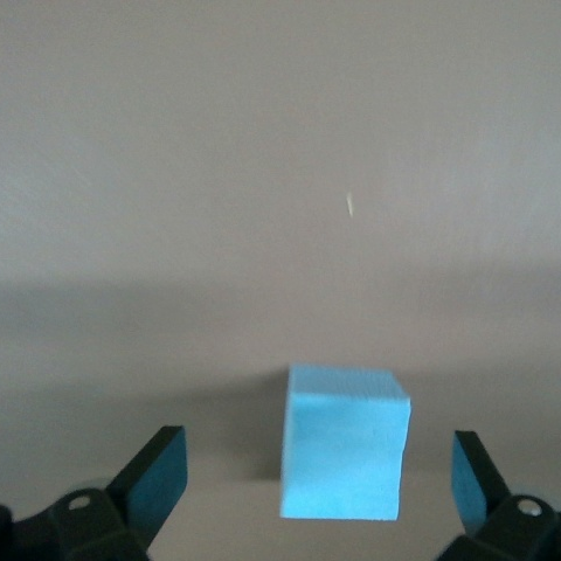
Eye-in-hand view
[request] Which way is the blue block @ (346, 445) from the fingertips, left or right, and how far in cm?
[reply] 0.9 cm right
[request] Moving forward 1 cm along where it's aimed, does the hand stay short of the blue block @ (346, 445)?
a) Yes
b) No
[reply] a) Yes
